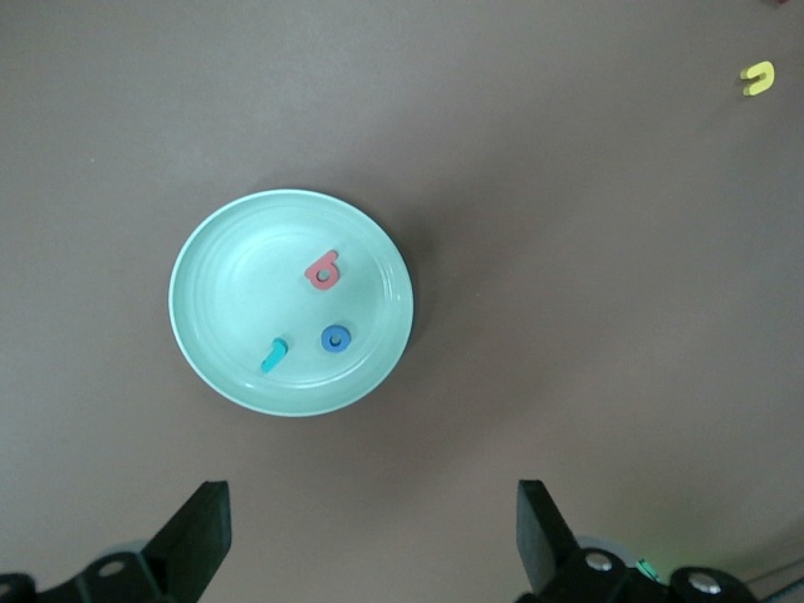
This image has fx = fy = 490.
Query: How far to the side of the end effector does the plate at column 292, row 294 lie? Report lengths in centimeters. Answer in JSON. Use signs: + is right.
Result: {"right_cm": -8.8}
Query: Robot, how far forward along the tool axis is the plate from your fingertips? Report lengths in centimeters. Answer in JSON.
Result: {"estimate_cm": 26.0}
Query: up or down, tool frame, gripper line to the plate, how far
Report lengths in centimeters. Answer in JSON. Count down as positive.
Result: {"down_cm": -5.0}
